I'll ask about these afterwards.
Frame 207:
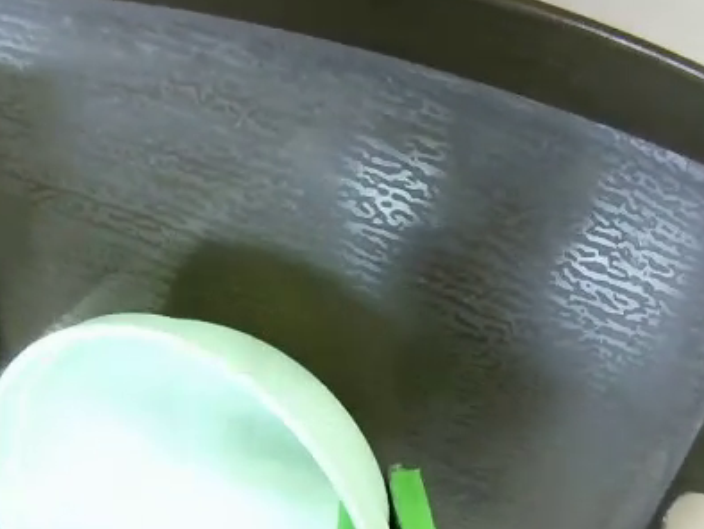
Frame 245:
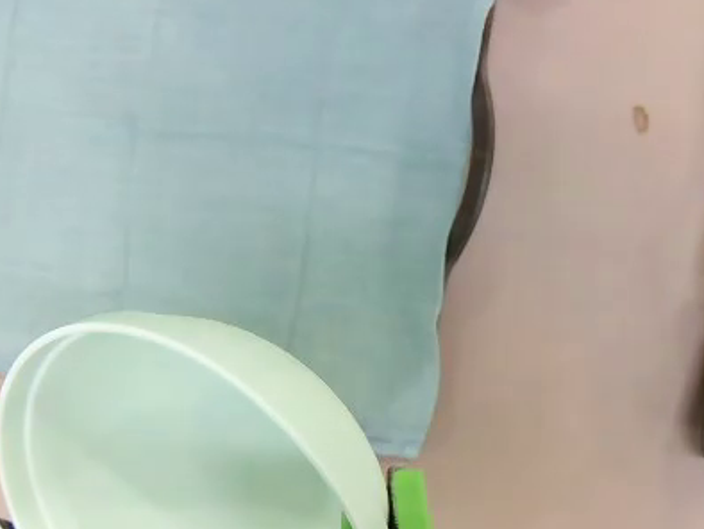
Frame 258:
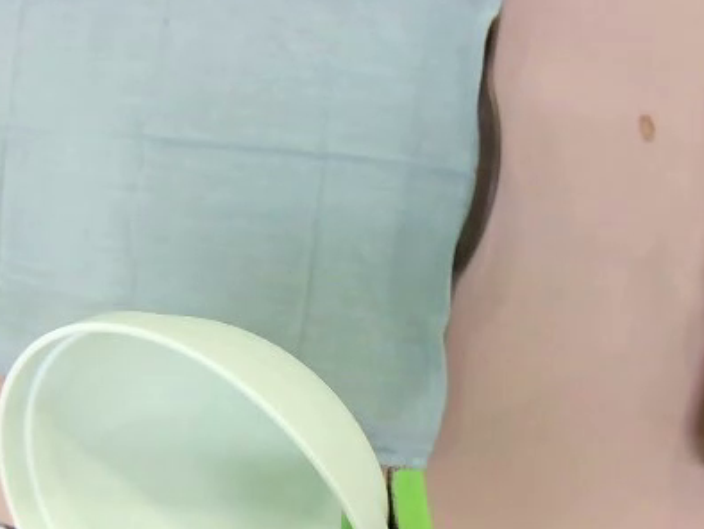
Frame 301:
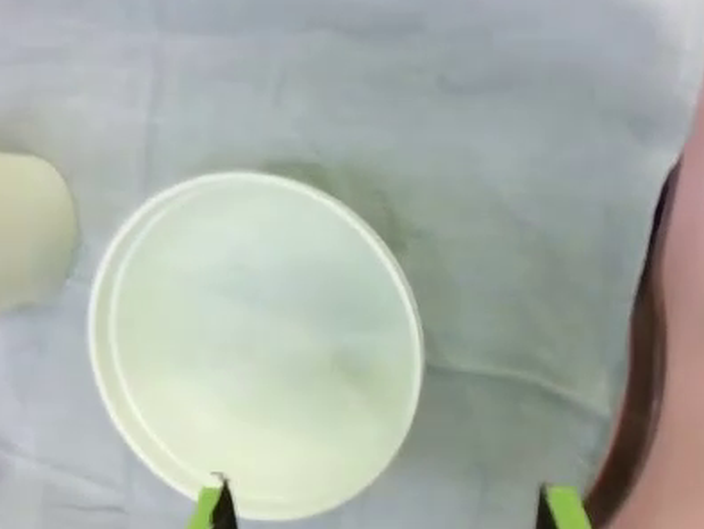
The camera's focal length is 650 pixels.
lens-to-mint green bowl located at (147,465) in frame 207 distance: 158 millimetres.
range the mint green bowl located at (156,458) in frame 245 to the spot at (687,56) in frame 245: 361 millimetres.
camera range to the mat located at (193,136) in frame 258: 373 millimetres.
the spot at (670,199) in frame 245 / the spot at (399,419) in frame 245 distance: 210 millimetres.
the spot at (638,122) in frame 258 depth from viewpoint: 353 millimetres.
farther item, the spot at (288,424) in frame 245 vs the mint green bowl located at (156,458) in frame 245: The mint green bowl located at (156,458) in frame 245.
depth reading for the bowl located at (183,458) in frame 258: 163 millimetres.
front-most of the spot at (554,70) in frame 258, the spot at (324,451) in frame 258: The spot at (324,451) in frame 258.
